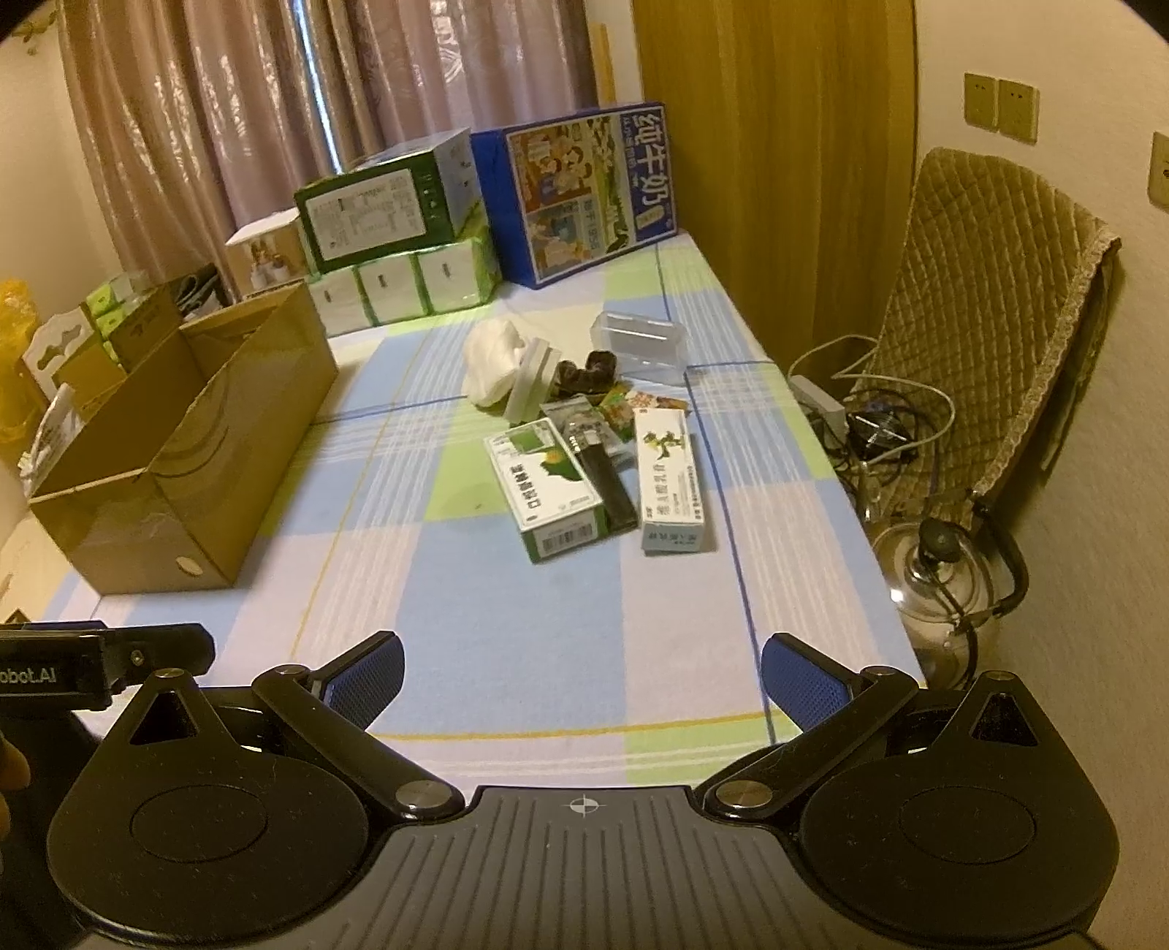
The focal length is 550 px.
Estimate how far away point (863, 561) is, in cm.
32.5
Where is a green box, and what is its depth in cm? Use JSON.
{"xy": [549, 494], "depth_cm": 36.7}
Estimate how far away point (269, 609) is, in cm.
36.3
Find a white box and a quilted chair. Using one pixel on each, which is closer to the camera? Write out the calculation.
White box: pixel (671, 479), depth ≈ 36.5 cm
Quilted chair: pixel (1002, 308), depth ≈ 55.9 cm
Compare the depths: 36.5 < 55.9
Answer: white box
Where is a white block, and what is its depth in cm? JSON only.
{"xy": [532, 388], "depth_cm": 44.9}
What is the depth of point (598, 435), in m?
0.423
